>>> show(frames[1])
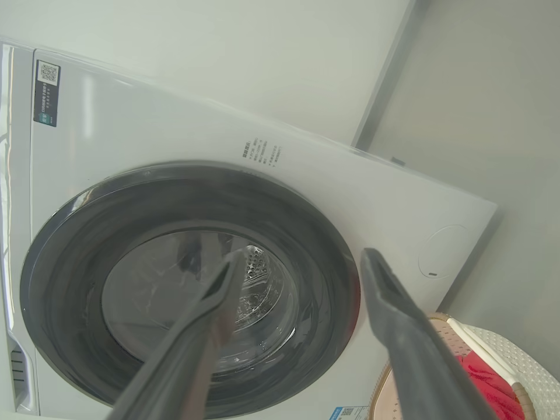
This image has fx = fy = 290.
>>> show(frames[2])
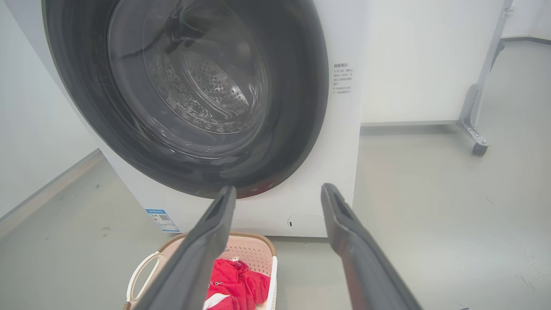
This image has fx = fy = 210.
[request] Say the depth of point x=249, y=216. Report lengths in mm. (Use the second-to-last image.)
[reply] about 369 mm
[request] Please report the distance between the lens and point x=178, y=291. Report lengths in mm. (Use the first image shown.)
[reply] about 478 mm
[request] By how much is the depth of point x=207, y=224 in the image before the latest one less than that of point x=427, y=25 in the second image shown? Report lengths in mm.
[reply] 276 mm
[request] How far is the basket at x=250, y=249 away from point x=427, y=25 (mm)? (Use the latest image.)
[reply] about 863 mm
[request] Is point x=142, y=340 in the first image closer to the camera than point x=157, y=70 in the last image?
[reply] no
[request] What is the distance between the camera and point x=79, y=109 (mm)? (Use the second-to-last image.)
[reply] about 319 mm
